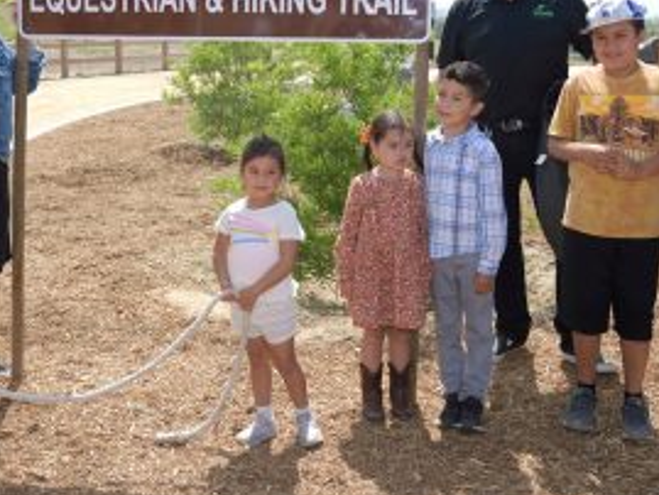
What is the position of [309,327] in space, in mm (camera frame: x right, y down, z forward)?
(-138, 508, 6706)

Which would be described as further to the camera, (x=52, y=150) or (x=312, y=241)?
(x=52, y=150)

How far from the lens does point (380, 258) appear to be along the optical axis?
4.80 metres

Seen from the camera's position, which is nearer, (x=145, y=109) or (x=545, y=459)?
(x=545, y=459)

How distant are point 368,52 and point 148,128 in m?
8.75

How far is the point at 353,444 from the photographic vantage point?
484 centimetres

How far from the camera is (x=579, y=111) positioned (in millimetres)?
4722

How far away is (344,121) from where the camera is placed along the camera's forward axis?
7.29m

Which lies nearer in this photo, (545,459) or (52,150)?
(545,459)

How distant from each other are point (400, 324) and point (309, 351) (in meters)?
1.46

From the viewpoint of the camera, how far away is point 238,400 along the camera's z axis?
5.36 metres

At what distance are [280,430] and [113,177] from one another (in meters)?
7.15

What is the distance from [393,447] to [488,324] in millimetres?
707

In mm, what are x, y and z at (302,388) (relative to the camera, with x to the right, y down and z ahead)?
(-132, 636, 4755)

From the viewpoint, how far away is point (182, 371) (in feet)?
18.8

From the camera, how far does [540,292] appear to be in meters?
7.41

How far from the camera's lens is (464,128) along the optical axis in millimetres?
4744

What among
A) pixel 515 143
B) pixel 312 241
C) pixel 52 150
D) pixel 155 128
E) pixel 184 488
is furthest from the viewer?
pixel 155 128

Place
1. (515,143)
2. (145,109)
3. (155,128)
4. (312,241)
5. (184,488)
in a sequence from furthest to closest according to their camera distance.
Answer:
1. (145,109)
2. (155,128)
3. (312,241)
4. (515,143)
5. (184,488)

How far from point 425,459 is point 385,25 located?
1985mm

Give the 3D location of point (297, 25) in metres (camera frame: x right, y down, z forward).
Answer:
(-0.15, -1.07, 4.85)

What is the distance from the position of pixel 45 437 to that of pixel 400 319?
5.77 ft

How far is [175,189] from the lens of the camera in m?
11.0
